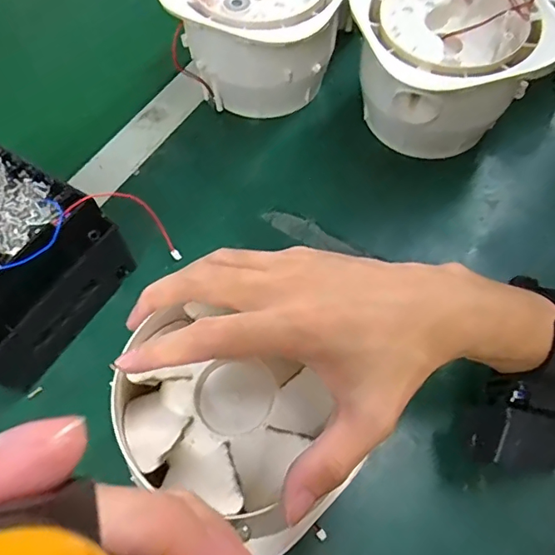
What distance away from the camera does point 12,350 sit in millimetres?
303

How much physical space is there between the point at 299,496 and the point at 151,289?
116mm

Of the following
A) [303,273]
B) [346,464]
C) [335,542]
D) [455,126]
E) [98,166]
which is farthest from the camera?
[98,166]

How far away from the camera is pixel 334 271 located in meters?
0.24

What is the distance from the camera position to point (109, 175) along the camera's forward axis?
417 mm

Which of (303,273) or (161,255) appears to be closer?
(303,273)

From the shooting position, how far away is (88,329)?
0.36m

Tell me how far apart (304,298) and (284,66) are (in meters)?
0.24

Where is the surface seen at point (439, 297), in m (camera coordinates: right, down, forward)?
(0.078, 0.009, 0.235)

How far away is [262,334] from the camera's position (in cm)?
21.3

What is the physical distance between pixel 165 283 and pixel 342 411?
0.10m

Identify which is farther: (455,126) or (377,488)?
(455,126)

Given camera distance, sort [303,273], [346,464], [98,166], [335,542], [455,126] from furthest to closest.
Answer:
[98,166]
[455,126]
[335,542]
[303,273]
[346,464]

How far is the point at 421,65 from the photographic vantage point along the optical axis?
342mm

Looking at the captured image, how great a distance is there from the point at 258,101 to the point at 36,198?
0.20 m

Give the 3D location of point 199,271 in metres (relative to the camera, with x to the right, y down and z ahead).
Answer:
(-0.038, -0.003, 0.241)

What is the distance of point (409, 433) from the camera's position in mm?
313

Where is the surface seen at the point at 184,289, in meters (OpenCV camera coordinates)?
(-0.045, 0.005, 0.240)

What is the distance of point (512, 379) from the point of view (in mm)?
268

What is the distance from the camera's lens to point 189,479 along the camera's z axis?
24.6cm

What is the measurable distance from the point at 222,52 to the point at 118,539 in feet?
1.19

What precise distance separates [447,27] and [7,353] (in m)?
0.41

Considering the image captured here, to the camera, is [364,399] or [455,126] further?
[455,126]
